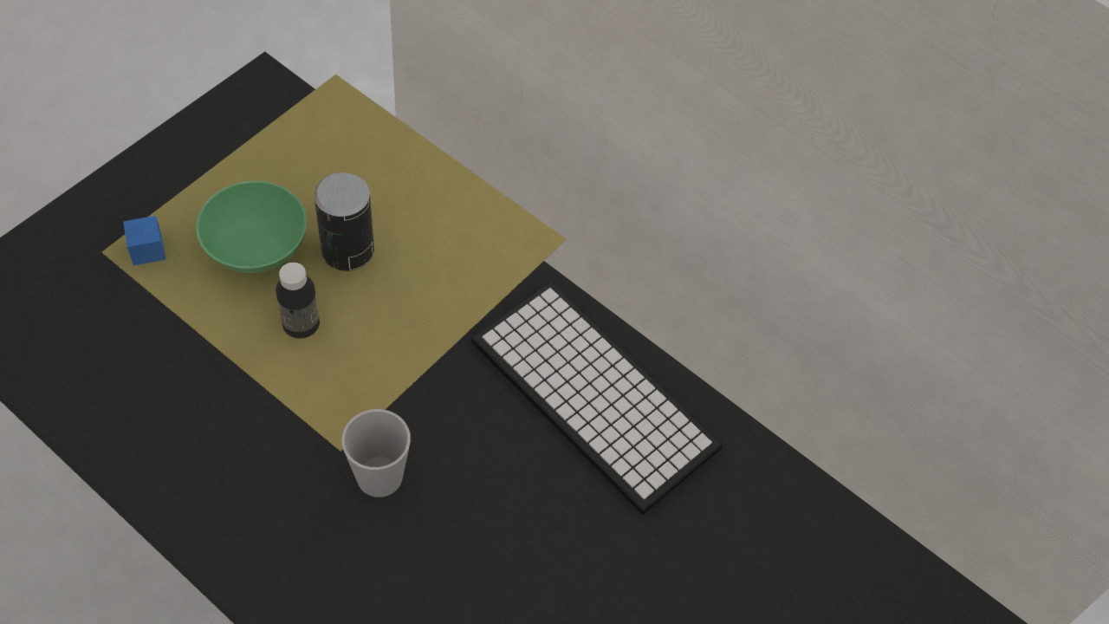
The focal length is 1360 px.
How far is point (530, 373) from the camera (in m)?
1.624
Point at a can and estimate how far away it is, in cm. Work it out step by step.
Location: (344, 221)
Edges: (318, 224), (371, 218)
Size in pixels = sqrt((371 - 318)^2 + (224 - 218)^2) = 53 px
Real size ≈ 6.4 cm
Depth = focal length * real size / size in pixels = 1360 * 6.4 / 53 = 164.2 cm
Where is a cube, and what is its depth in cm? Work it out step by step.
Location: (144, 240)
Edges: (140, 219), (148, 261)
Size in pixels = sqrt((148 - 140)^2 + (261 - 219)^2) = 43 px
Real size ≈ 5.3 cm
Depth = focal length * real size / size in pixels = 1360 * 5.3 / 43 = 167.6 cm
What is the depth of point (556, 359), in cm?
163.7
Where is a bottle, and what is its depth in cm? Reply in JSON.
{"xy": [297, 302], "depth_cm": 158.5}
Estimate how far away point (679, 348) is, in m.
2.162
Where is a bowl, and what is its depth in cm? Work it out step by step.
Location: (251, 226)
Edges: (196, 227), (305, 227)
Size in pixels = 305 - 196 = 109 px
Real size ≈ 13.3 cm
Depth = focal length * real size / size in pixels = 1360 * 13.3 / 109 = 165.9 cm
